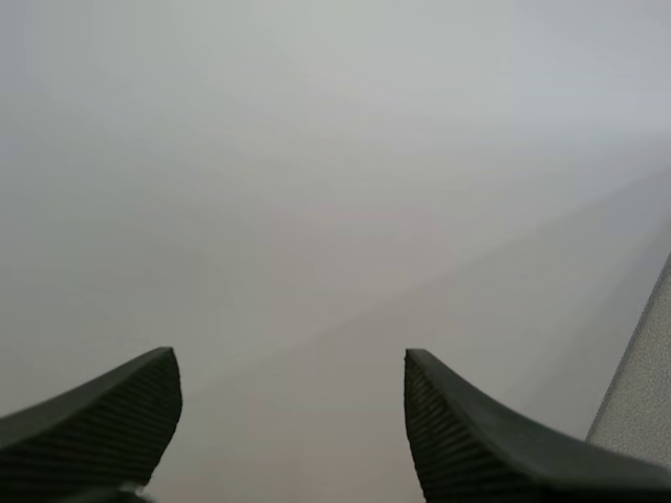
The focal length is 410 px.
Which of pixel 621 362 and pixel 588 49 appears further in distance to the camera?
pixel 621 362

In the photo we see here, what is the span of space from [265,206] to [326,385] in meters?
0.201

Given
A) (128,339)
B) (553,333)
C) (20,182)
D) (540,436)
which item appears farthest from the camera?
(553,333)

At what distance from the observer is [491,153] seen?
0.369m

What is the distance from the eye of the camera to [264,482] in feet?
1.546

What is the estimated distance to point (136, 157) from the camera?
341mm

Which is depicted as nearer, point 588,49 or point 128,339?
point 588,49

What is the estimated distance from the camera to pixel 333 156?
0.356 metres

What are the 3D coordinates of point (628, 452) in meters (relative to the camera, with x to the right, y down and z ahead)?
(0.327, 0.222, 0.453)

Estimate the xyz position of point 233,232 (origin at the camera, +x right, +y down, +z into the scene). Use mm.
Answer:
(-95, -21, 369)

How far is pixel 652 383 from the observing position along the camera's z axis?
437 millimetres

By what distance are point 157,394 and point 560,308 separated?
17.09 inches

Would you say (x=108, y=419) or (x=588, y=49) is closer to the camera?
(x=108, y=419)

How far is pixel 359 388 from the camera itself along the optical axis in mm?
438

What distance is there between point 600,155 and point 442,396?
392 mm

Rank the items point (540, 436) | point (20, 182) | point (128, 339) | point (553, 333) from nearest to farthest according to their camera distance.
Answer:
point (540, 436) → point (20, 182) → point (128, 339) → point (553, 333)

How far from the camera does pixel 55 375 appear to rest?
1.314 ft

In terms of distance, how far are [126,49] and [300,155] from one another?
6.18 inches

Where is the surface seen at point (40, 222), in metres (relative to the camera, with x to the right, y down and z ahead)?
(-0.260, -0.029, 0.351)

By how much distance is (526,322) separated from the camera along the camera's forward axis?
0.433 metres

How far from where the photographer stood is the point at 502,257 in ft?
1.329

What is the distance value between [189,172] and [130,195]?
5.6cm

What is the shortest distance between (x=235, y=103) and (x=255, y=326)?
8.18 inches
